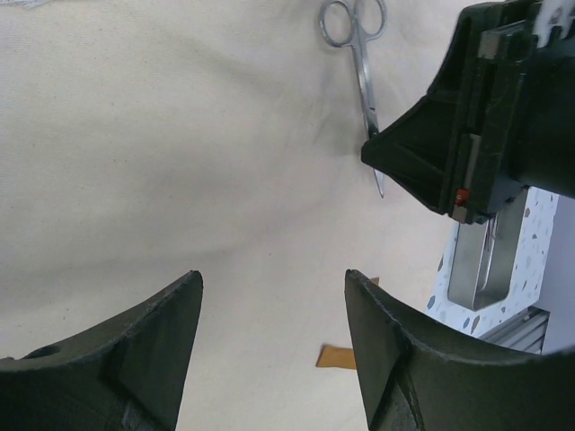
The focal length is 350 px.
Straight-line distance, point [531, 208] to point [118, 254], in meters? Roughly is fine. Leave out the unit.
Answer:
0.53
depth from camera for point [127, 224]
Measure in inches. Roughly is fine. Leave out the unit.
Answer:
7
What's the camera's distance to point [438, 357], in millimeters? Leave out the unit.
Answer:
63
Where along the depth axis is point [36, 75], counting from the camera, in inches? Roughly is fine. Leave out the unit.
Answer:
6
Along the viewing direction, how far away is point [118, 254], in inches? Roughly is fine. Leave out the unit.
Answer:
7
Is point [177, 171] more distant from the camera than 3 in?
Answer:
Yes.
